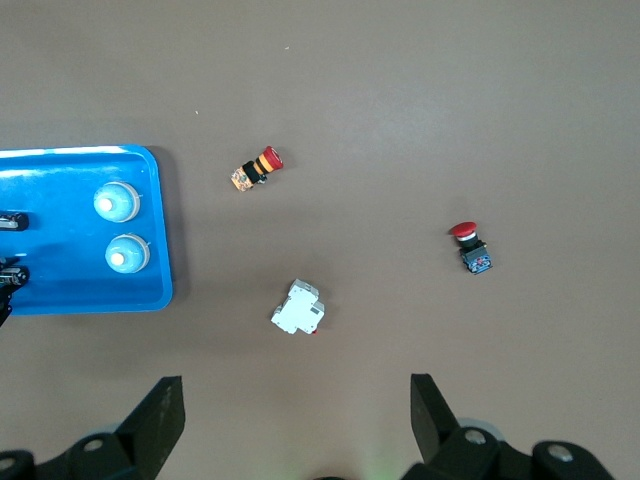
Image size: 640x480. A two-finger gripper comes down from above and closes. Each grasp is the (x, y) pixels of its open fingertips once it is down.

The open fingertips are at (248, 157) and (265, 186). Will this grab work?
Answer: Yes

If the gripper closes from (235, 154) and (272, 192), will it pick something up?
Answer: Yes

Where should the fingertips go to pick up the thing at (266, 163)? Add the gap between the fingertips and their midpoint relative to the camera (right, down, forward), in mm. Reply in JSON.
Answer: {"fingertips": [[247, 155], [269, 185]], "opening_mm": 58, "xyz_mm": [-98, -110, 601]}

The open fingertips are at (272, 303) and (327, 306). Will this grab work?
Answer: Yes

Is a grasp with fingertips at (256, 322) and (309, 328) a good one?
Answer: No

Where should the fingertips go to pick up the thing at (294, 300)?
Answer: [[273, 301], [327, 310]]

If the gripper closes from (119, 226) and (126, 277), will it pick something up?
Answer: Yes

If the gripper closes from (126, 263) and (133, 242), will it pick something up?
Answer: No

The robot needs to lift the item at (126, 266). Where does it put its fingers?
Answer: [[117, 229], [143, 274]]

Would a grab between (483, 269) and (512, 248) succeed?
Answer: No

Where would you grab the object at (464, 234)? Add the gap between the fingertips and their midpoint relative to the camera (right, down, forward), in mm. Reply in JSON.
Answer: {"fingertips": [[452, 253], [486, 240]], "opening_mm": 58, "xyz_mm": [236, 9, 620]}

